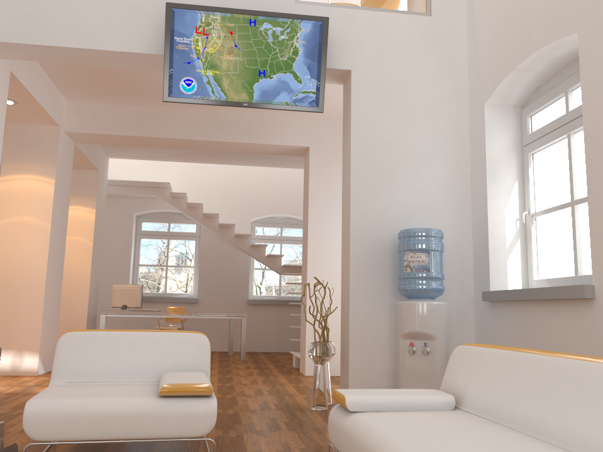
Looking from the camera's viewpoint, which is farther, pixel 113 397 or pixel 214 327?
pixel 214 327

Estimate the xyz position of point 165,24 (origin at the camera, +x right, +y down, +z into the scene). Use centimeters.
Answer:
(-114, -170, 466)

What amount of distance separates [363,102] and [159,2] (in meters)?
2.01

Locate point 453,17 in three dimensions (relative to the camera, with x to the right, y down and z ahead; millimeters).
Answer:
(1443, -1991, 5310)

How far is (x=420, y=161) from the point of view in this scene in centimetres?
505

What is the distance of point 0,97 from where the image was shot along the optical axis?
505cm

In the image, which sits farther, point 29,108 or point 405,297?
point 29,108

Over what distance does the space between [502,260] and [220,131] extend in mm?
4122

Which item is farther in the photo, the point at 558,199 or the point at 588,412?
the point at 558,199

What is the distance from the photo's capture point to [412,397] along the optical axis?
259 centimetres

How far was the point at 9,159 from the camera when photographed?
6.72 metres

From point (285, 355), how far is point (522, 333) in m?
6.50

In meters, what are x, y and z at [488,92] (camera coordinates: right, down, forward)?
(1.61, -1.15, 4.81)

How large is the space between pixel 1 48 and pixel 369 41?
3239 mm

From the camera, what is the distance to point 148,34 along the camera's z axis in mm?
4861

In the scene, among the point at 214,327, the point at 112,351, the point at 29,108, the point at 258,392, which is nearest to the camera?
the point at 112,351

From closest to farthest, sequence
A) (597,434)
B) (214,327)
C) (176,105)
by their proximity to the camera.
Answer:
(597,434), (176,105), (214,327)

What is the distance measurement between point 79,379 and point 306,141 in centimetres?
491

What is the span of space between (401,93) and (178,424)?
3564 millimetres

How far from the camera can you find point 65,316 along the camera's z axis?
8643 millimetres

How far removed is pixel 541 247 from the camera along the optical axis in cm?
476

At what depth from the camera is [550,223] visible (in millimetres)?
4803

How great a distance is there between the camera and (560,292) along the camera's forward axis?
3.56 m
